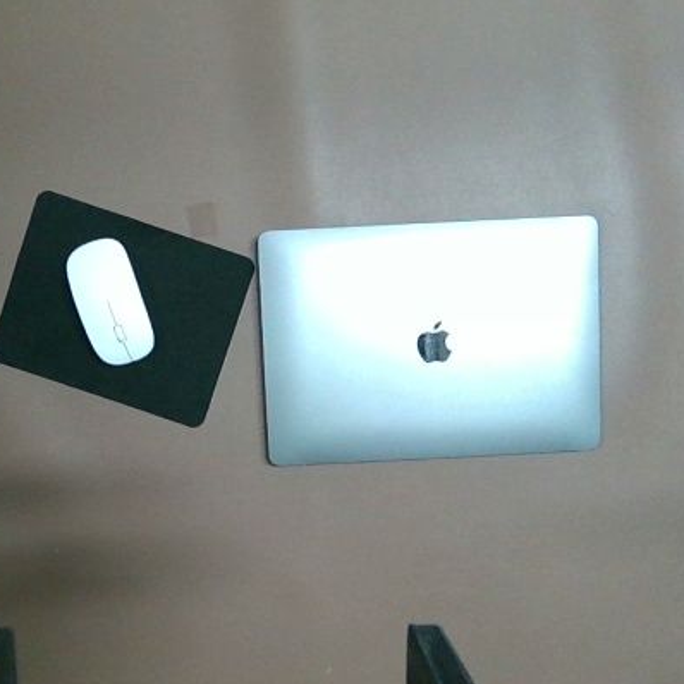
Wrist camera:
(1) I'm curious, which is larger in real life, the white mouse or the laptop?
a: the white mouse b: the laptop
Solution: b
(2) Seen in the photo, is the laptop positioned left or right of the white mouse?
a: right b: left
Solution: a
